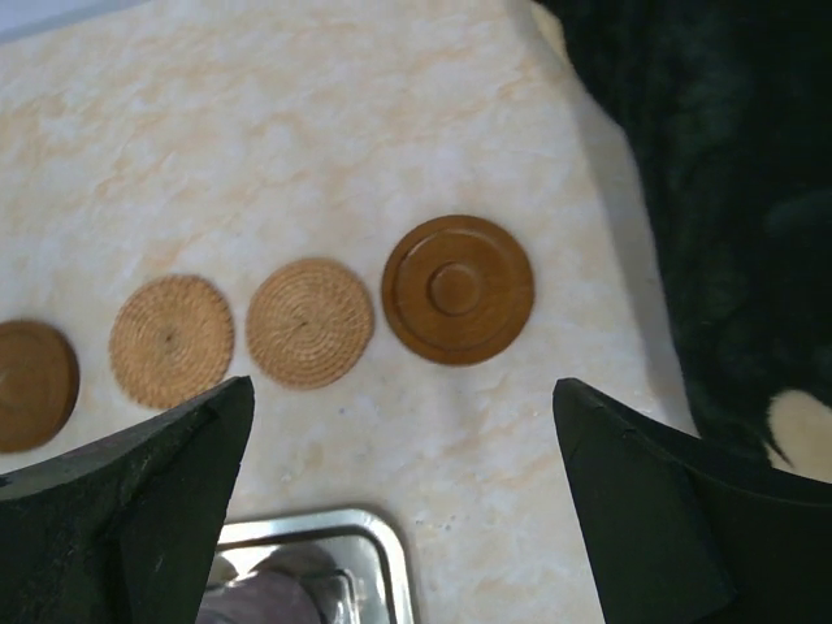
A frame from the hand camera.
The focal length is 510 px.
the dark wooden coaster at pixel [458, 285] horizontal side vs hand: Right
forward distance from the jaw tips along the tool axis to the woven coaster at pixel [310, 312]: 167 millimetres
the dark wooden coaster at pixel [458, 285] depth: 365 millimetres
the rectangular steel tray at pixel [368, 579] distance from viewpoint: 346 millimetres
